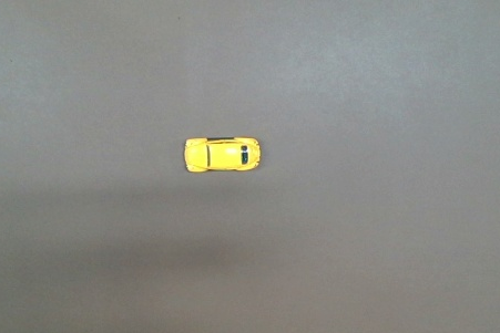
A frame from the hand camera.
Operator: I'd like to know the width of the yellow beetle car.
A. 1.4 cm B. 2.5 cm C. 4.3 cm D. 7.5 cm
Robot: C
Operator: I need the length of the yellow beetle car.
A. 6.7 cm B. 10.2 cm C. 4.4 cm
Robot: B
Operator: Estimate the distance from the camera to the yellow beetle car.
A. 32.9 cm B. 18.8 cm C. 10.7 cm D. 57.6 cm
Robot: D
